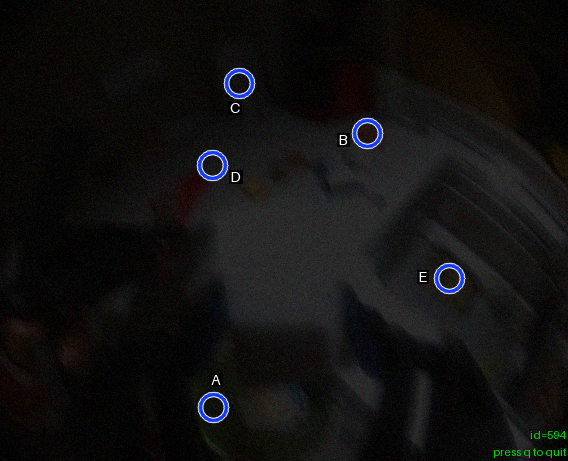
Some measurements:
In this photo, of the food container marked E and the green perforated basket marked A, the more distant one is the food container.
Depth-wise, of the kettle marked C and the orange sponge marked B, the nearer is the orange sponge.
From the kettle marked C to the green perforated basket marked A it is 794 mm.
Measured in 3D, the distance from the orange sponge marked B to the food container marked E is 389 mm.
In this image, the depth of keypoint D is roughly 436 mm.
